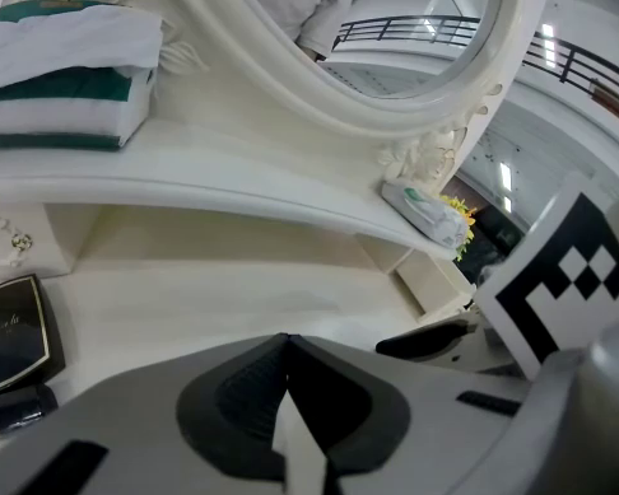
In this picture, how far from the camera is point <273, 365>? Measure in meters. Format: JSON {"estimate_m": 0.088}
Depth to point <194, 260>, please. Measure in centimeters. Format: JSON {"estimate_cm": 14.9}
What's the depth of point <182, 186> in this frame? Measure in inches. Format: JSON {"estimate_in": 3.0}
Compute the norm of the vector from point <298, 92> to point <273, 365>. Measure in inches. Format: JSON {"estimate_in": 8.4}
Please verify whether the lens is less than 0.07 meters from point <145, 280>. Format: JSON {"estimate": false}
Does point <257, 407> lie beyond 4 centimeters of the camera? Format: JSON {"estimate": true}
